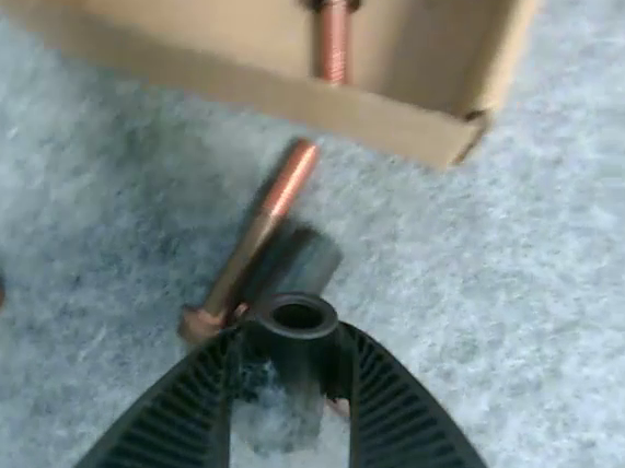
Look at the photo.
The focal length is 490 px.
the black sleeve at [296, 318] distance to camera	12.2 cm
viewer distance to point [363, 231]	16.3 cm
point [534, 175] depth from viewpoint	15.7 cm
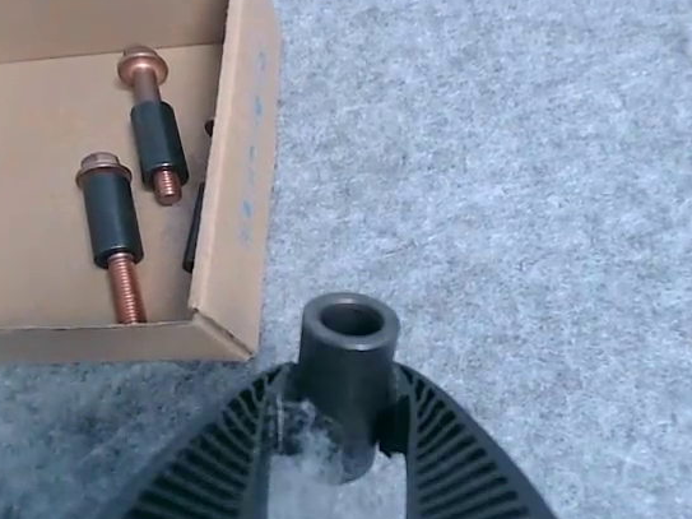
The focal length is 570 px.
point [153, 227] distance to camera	23.6 cm
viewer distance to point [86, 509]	19.9 cm
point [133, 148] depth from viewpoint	25.4 cm
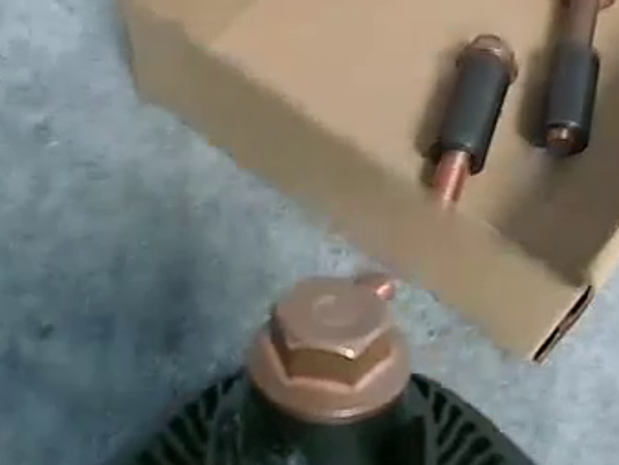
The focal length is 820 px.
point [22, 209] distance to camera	24.4 cm
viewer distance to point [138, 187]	25.0 cm
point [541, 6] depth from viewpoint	29.4 cm
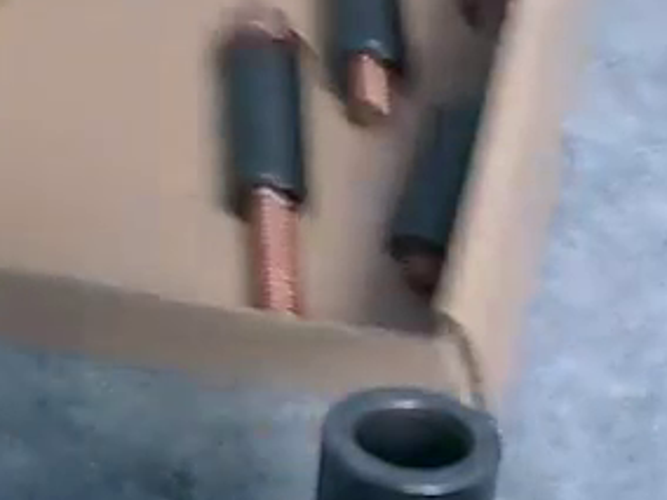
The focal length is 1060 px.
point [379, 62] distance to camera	23.3 cm
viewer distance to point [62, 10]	27.4 cm
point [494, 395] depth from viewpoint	19.7 cm
